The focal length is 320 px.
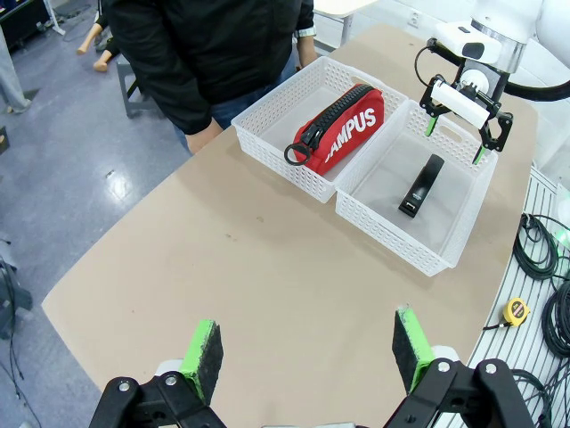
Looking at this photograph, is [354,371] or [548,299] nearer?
[354,371]

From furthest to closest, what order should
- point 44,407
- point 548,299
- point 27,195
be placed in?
1. point 27,195
2. point 44,407
3. point 548,299

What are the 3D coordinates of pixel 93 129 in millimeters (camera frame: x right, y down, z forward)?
(-1278, -591, 1846)

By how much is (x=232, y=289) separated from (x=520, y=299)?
0.607 metres

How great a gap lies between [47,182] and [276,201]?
1847mm

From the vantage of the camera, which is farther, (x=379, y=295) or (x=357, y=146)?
(x=357, y=146)

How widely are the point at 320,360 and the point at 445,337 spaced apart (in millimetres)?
200

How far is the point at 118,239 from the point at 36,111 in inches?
97.81

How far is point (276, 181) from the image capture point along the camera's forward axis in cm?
56.0

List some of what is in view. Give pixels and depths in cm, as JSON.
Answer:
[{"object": "yellow tape measure", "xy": [516, 310], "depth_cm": 54.5}, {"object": "black jacket", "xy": [215, 53], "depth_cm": 56.6}, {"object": "black stapler", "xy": [423, 185], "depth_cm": 52.2}]

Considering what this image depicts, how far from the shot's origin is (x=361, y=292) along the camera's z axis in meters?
0.465

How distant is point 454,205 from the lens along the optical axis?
0.543 m

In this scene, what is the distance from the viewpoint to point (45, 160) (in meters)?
1.718

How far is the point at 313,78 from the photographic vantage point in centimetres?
64.5

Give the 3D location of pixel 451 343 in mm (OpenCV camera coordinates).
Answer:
(259, 194, 424)

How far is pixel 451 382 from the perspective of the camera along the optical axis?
0.085m

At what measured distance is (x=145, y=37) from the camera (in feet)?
1.482

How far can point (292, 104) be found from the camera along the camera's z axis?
25.13 inches
